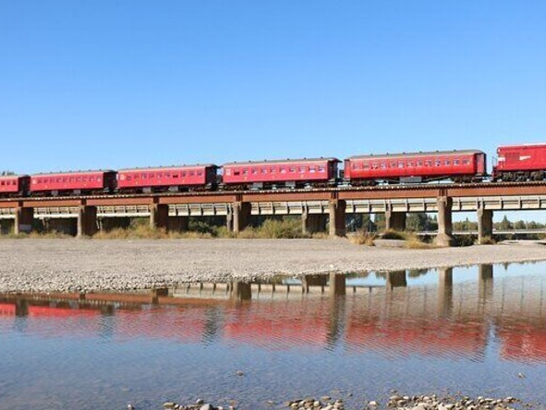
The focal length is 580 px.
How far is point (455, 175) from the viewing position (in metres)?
49.3

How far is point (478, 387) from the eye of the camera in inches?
327

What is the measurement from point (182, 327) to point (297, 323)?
267cm

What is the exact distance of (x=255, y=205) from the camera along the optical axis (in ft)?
185

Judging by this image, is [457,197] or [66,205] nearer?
[457,197]

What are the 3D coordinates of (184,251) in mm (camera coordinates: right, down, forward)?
(-5710, 2978, 37140)

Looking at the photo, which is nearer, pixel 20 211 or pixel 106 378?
pixel 106 378

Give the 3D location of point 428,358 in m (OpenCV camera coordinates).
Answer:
(2.71, 2.68, 10.10)

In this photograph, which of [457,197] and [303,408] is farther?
[457,197]

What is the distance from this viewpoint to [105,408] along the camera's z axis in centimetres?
726

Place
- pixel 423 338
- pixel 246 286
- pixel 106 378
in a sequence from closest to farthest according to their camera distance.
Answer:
pixel 106 378
pixel 423 338
pixel 246 286

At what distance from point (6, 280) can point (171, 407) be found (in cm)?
1596

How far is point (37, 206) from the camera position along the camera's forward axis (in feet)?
212

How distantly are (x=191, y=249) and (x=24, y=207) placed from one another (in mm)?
34877

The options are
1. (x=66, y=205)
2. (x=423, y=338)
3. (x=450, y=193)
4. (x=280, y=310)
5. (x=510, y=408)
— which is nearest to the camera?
(x=510, y=408)

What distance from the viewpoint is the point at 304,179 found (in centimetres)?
5349

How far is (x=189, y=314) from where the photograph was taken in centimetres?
1473

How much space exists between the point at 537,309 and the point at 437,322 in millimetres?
3951

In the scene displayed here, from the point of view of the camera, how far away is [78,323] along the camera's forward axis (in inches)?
527

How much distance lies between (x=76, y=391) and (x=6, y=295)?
11.4m

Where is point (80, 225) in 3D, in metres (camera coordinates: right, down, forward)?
(-20.54, 2.18, 61.60)

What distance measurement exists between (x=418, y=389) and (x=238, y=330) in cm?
527

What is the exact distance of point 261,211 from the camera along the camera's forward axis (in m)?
56.2
